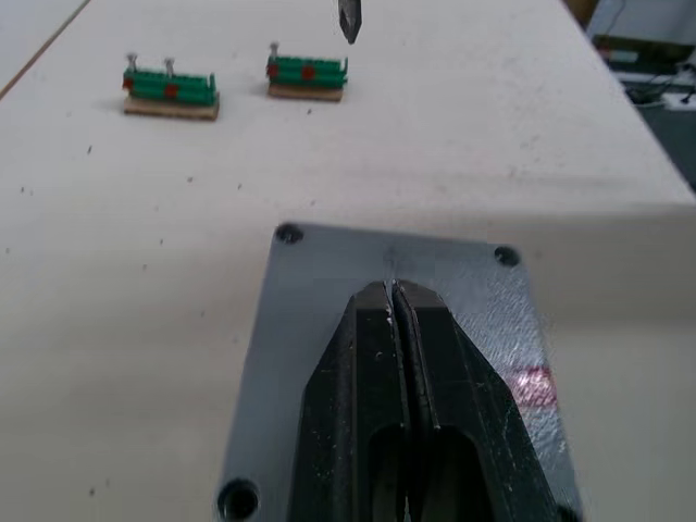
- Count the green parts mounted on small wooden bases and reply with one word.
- Two
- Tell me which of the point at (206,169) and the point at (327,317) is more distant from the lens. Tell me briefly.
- Looks like the point at (206,169).
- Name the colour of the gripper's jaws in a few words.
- Black or very dark grey.
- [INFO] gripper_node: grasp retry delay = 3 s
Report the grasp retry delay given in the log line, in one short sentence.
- The grasp retry delay is 3 s.
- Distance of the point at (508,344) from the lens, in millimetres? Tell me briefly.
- Roughly 102mm from the viewpoint.
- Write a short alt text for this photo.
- A dark gripper is over a flat grey plate on a pale table, with small colored parts on wooden bases further back.
